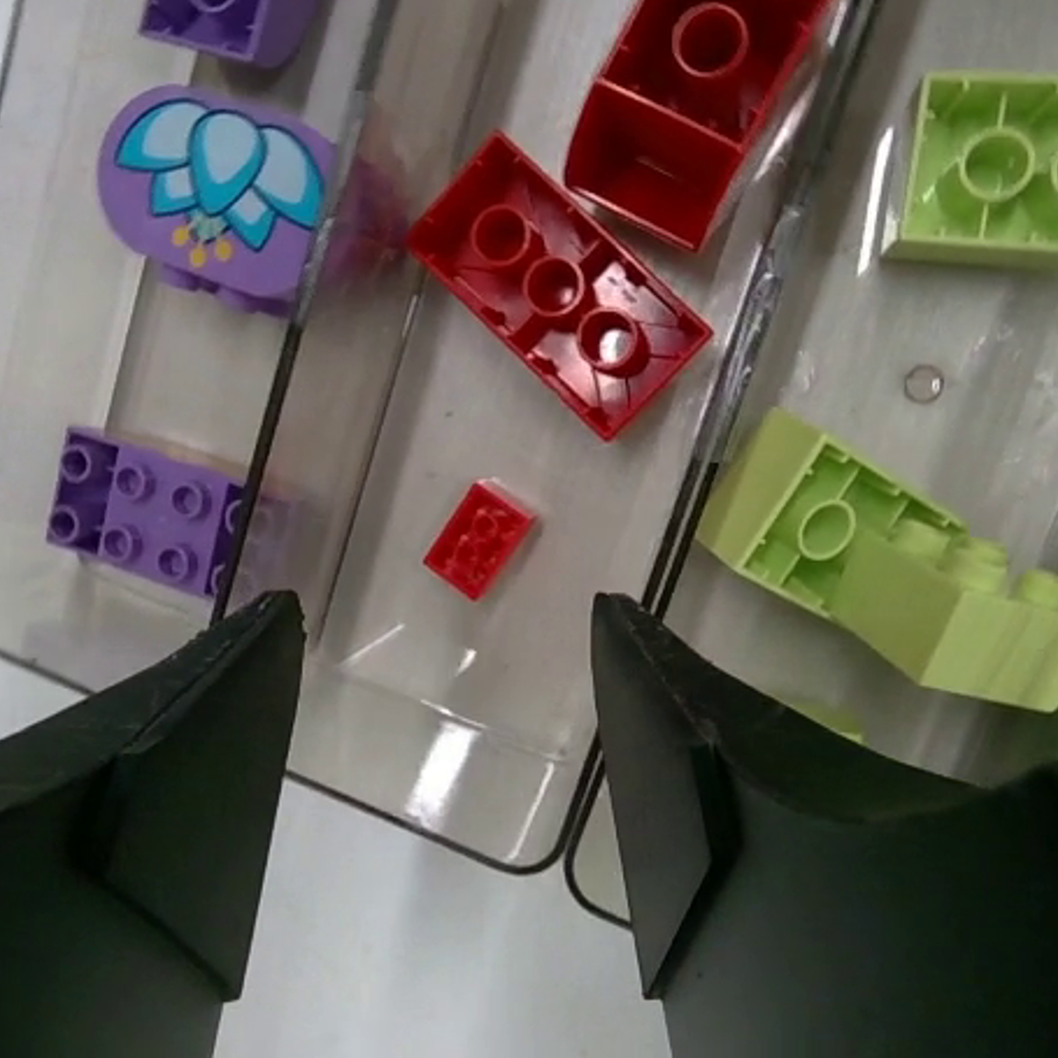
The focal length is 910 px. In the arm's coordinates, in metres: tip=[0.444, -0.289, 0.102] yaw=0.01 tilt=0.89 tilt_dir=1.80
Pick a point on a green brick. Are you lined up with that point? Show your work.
Green brick: at (1038, 173)
Going straight down, the gripper lands at: (533, 570)
Gap right in the image ≈ 0.103 m
Gap up in the image ≈ 0.080 m
Image right, in the arm's axes = (cos(yaw), sin(yaw)) = (cos(0.01), sin(0.01)) = (1.000, 0.010)
Image up, in the arm's axes = (-sin(yaw), cos(yaw)) = (-0.010, 1.000)
Move = gap right · image right + gap up · image up = 0.103 · (1.000, 0.010) + 0.080 · (-0.010, 1.000) = (0.102, 0.081) m
Target = tip + move = (0.444, -0.289) + (0.102, 0.081) = (0.546, -0.208) m
Distance to move = √(0.102² + 0.081²) = 0.130 m
Lined up (within 0.02 m)? 0.130 ≥ 0.02, so no
